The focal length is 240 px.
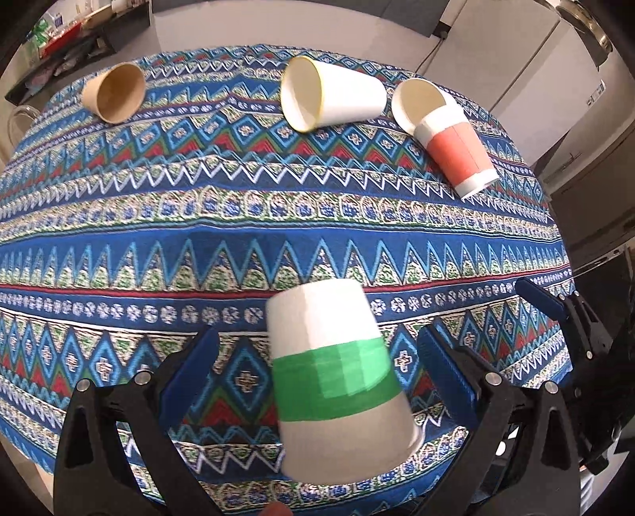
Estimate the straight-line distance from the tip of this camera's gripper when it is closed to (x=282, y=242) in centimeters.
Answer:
6.6

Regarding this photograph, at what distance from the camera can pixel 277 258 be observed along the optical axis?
0.165 m

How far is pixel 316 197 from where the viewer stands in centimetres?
19.0

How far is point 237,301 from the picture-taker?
15.0 cm

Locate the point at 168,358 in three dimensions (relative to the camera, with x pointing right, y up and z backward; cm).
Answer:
(-5.7, -3.8, -7.6)

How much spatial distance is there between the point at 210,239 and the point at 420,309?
16.5 centimetres

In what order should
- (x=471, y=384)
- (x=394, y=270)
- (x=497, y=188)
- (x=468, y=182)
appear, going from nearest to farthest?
1. (x=471, y=384)
2. (x=394, y=270)
3. (x=468, y=182)
4. (x=497, y=188)

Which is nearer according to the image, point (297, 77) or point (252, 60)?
point (297, 77)

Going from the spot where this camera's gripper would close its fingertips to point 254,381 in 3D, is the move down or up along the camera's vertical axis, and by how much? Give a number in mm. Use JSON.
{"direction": "down", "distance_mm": 40}

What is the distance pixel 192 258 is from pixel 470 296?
23.3 centimetres

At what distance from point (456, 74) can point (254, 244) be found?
43.50 inches

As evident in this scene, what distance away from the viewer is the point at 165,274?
0.469ft

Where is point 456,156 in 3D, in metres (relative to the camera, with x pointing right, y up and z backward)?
(0.141, 0.104, -0.203)

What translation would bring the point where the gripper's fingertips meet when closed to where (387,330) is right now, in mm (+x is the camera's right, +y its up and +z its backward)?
(51, -17, -34)

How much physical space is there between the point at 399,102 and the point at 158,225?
291mm

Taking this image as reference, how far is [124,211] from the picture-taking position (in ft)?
0.487

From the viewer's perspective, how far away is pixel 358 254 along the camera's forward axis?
0.181m

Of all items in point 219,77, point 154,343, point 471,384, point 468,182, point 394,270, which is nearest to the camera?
point 471,384

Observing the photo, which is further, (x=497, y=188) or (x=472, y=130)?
(x=497, y=188)

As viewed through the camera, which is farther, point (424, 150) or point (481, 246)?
point (424, 150)

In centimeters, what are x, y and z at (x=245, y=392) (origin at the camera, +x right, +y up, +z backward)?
(-4.4, -8.2, -13.0)

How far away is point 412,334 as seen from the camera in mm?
168

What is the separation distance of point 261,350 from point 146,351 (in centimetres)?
7.9

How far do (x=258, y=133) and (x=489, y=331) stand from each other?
0.956 feet

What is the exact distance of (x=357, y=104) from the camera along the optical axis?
19.3 cm

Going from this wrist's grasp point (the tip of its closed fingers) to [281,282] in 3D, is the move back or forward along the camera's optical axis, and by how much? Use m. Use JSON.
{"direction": "forward", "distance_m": 0.030}

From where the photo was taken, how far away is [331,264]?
0.568 ft
